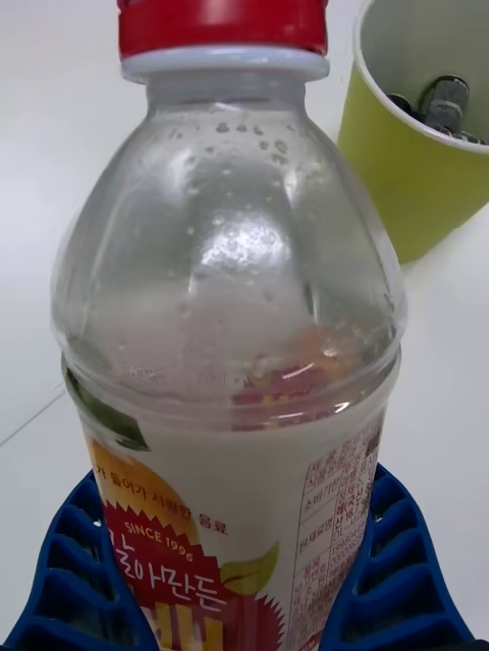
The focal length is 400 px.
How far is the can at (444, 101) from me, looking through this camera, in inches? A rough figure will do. 16in from the camera.
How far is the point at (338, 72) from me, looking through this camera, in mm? 605mm from the camera.
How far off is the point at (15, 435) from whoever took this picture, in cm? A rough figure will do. Roughly 43cm.
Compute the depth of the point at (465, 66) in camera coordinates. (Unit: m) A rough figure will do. Estimated at 0.41m.
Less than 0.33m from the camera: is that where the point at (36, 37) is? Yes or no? No.
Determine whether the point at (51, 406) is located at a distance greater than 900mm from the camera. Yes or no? No.
